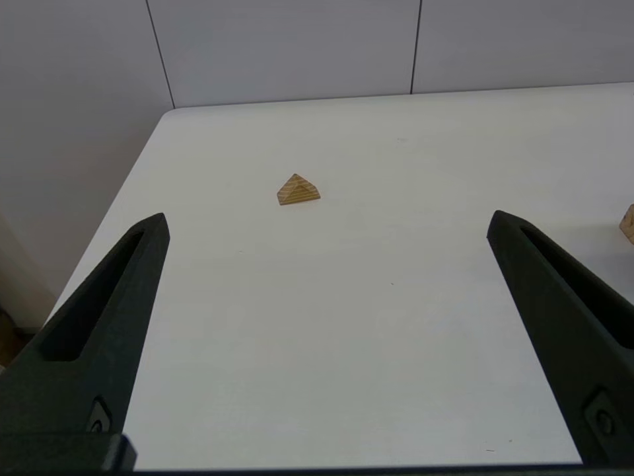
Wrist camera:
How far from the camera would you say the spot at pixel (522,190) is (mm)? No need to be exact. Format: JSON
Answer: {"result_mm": 506}
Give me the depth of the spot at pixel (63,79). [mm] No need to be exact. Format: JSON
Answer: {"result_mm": 680}
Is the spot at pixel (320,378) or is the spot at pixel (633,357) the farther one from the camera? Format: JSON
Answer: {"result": "spot at pixel (320,378)"}
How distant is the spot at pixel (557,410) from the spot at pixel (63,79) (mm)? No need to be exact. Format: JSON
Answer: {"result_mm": 792}
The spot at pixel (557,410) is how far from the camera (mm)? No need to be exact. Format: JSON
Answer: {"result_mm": 300}
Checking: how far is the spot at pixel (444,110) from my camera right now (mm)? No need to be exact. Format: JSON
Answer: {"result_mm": 673}
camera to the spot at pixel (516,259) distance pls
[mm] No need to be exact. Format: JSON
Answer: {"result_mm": 110}
